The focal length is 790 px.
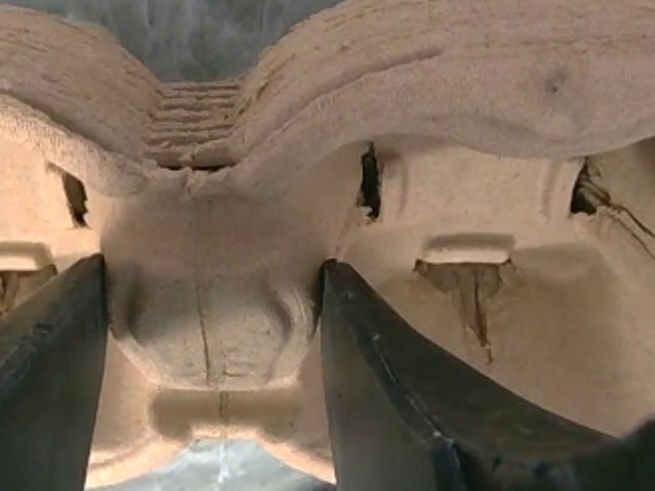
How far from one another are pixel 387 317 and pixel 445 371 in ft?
0.063

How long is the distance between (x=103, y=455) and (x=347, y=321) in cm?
7.9

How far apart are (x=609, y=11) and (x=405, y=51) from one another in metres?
0.030

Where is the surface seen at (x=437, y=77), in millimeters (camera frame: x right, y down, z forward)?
(15, -23, 110)

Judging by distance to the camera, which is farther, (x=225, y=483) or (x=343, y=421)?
(x=225, y=483)

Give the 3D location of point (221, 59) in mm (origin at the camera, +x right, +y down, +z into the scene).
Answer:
(-27, -47, 195)

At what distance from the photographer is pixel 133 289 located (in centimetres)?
13.6

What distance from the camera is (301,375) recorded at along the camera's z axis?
16.1 centimetres

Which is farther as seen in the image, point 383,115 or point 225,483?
point 225,483

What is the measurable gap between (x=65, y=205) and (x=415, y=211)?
0.249ft

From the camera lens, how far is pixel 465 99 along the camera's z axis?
110 mm

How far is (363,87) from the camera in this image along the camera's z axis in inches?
4.39

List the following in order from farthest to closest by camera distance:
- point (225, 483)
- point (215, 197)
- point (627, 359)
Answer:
1. point (225, 483)
2. point (627, 359)
3. point (215, 197)

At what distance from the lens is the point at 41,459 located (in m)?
0.098

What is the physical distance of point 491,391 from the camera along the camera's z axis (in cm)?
8.9

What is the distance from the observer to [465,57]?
0.361 ft

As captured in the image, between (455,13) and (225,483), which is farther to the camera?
(225,483)

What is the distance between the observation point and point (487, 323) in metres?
0.180

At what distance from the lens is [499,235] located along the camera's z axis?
0.585 feet

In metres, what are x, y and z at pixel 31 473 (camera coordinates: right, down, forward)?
(-0.036, 0.028, 0.094)

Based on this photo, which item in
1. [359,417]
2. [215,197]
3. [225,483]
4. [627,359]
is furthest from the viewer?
[225,483]

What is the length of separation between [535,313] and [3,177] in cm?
12.0

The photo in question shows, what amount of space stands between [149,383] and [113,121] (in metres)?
0.061
